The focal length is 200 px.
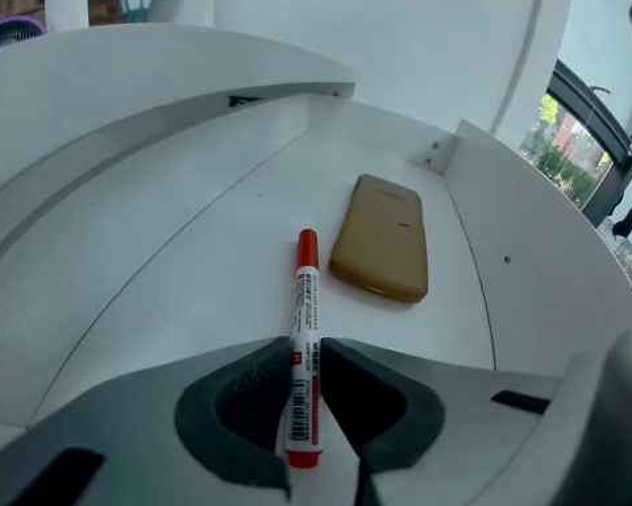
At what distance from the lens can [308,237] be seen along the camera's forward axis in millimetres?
148

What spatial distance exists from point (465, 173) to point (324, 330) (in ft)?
1.011

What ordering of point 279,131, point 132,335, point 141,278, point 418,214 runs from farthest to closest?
point 279,131 → point 418,214 → point 141,278 → point 132,335

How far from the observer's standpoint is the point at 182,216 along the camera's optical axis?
14.7 cm

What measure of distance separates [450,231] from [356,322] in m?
0.179

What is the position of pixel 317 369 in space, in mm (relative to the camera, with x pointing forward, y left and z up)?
(104, -2, -65)

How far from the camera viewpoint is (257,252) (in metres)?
0.150

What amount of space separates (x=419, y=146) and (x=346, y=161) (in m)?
0.160

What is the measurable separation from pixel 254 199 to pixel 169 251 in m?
0.095

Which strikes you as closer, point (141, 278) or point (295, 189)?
point (141, 278)

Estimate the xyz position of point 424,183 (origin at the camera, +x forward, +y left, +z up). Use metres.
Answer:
(0.292, -0.178, 0.110)

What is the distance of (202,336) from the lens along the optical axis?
0.336ft

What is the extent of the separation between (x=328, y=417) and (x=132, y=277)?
0.163m

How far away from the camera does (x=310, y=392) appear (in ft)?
0.317

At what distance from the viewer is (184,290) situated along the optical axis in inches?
4.64

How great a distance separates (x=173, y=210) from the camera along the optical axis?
0.135m

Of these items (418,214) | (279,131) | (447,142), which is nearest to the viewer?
(418,214)

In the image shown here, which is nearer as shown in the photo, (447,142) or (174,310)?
(174,310)

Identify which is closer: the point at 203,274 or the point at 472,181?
the point at 203,274

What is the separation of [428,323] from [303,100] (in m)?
0.367

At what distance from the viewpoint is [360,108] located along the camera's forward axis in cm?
30.7

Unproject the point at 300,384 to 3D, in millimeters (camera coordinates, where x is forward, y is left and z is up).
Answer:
(99, 7, -72)

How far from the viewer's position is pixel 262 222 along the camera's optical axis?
17.3 cm
